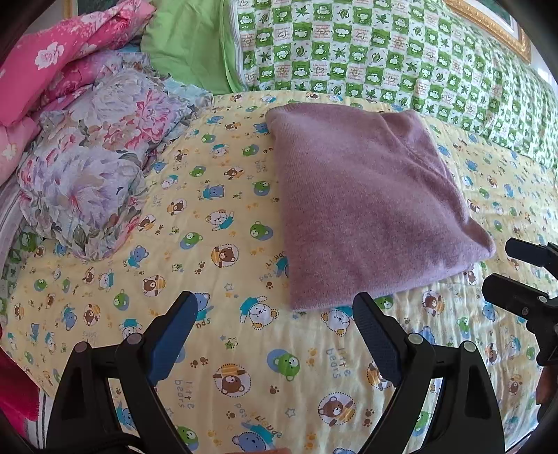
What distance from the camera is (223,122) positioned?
0.39 metres

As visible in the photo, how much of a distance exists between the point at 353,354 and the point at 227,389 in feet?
0.39

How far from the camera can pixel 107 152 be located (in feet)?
0.91

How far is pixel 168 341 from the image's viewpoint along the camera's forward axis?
0.08 meters

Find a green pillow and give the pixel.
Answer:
(188, 42)

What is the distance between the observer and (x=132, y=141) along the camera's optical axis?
318 millimetres

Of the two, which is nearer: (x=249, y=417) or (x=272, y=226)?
(x=249, y=417)

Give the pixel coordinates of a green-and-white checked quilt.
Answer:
(383, 52)

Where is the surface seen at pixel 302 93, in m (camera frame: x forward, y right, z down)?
(0.368, 0.055, -0.286)

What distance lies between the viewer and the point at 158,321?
0.08 meters

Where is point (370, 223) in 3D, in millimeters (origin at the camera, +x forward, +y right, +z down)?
(191, 91, -11)

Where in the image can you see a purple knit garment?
(366,206)

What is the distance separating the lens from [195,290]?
0.716 feet

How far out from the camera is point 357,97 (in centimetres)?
35.6

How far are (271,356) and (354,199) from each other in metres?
0.17

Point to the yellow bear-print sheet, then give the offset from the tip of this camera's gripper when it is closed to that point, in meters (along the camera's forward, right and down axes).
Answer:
[216,244], offset (0.124, -0.071, -0.023)

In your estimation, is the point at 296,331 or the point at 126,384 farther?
the point at 296,331

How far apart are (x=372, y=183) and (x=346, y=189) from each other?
33mm

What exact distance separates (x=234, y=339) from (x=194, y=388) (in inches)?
2.54

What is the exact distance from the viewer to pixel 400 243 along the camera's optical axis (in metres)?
0.18

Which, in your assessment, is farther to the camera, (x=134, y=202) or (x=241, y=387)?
(x=134, y=202)
